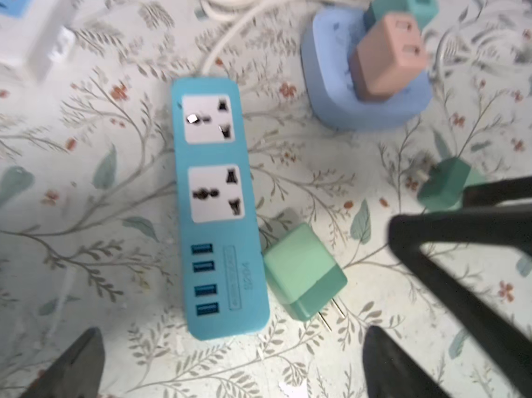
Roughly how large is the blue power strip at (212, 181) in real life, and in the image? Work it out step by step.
True span ≈ 15.6 cm
Edges: (201, 78), (229, 335)
Span in pixels = sqrt((229 - 201)^2 + (335 - 78)^2) = 259 px
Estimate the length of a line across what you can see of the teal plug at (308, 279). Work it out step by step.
True span ≈ 4.3 cm
Edges: (279, 301), (334, 261)
Span in pixels = sqrt((334 - 279)^2 + (301 - 261)^2) = 68 px
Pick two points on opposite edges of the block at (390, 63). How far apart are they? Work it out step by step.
True span ≈ 4.4 cm
Edges: (365, 35), (409, 83)
Span in pixels = sqrt((409 - 365)^2 + (83 - 35)^2) = 65 px
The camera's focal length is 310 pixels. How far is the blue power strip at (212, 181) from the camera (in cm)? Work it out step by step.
Distance from the camera = focal length * true span / span in pixels = 310 * 15.6 / 259 = 18.7 cm
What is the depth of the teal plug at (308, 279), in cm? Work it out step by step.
Distance from the camera = focal length * true span / span in pixels = 310 * 4.3 / 68 = 19.6 cm
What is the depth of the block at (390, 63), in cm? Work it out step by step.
Distance from the camera = focal length * true span / span in pixels = 310 * 4.4 / 65 = 21.0 cm
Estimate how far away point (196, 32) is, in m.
0.275
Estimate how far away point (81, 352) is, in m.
0.082
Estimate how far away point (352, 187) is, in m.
0.253
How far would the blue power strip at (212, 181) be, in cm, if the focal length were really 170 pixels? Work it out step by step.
Distance from the camera = focal length * true span / span in pixels = 170 * 15.6 / 259 = 10.2 cm
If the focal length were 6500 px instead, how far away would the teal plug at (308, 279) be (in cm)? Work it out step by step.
Distance from the camera = focal length * true span / span in pixels = 6500 * 4.3 / 68 = 411.0 cm
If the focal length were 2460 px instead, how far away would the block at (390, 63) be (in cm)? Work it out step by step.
Distance from the camera = focal length * true span / span in pixels = 2460 * 4.4 / 65 = 166.5 cm
